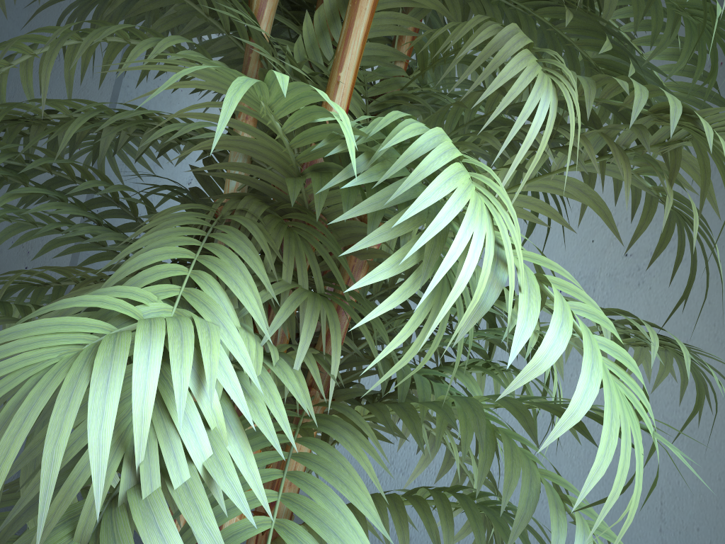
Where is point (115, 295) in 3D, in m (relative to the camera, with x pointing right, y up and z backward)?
(-0.14, -0.01, -0.36)

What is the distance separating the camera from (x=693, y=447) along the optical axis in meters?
1.40

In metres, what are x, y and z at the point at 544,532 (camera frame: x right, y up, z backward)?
(0.17, -0.24, -0.58)

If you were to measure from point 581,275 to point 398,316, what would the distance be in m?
1.01

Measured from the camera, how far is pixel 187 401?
1.08 feet

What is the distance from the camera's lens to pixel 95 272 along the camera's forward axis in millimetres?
596

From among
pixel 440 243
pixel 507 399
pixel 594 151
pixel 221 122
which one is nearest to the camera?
pixel 221 122

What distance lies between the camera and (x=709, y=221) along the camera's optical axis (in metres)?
1.46

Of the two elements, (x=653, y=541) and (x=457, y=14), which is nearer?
(x=457, y=14)

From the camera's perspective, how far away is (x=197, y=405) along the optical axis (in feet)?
1.18

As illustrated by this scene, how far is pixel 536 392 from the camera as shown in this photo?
1.54 metres

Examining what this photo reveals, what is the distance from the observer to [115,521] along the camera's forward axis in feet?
0.95

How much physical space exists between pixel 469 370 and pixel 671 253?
1008 millimetres

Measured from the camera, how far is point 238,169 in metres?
0.54

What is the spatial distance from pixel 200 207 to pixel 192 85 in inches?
4.3

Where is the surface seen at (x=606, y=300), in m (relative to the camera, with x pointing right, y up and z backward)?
(0.59, -0.07, -1.51)

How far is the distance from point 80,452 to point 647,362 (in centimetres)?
59

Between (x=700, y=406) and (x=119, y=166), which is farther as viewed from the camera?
(x=119, y=166)

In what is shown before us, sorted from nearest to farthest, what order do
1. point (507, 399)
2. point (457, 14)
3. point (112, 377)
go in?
point (112, 377)
point (507, 399)
point (457, 14)

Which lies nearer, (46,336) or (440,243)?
(46,336)

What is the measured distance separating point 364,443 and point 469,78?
1.45 meters

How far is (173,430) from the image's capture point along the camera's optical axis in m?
0.32

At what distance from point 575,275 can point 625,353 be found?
1.17 metres
